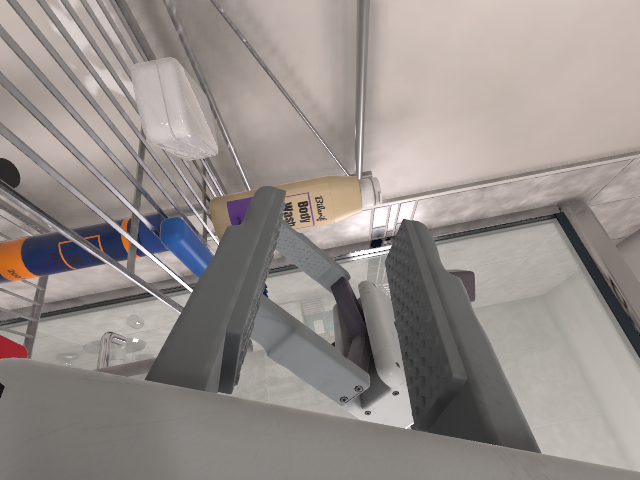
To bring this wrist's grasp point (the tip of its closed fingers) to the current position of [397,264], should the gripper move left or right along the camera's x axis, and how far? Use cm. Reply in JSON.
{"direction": "right", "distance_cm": 2.0}

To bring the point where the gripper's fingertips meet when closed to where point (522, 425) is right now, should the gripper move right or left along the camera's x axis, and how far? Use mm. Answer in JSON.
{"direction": "right", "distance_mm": 31}

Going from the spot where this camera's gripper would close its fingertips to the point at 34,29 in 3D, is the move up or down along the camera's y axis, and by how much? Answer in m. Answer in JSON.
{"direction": "up", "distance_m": 0.089}

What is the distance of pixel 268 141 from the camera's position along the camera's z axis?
0.464 m

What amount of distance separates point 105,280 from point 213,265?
2.435ft

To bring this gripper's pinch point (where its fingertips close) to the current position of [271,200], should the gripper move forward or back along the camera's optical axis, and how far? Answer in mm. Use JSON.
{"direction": "back", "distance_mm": 28}

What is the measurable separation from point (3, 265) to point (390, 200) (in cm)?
54.8

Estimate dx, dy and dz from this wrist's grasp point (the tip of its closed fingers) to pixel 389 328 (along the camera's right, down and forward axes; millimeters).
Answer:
(44, 76, 111)

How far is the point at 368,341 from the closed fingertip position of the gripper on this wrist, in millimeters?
139

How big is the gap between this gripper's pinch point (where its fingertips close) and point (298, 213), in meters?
0.252

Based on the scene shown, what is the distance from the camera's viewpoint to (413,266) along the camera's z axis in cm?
11.1

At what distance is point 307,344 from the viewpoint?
0.619 ft

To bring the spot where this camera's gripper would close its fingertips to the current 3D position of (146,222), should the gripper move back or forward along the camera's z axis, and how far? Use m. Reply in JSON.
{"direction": "forward", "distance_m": 0.093}

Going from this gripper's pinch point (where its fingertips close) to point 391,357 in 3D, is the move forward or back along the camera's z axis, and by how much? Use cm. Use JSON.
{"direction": "forward", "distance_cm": 7.8}

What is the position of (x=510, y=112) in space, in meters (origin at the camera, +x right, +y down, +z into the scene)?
(0.271, -0.182, 0.496)

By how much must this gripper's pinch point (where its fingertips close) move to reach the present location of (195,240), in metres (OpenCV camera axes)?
(-0.105, 0.011, 0.127)

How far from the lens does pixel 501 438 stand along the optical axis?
63mm

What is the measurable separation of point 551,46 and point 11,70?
57.5cm

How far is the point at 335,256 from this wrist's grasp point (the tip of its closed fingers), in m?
0.596

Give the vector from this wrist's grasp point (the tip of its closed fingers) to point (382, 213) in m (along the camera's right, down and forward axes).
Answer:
(0.111, -0.040, 0.516)
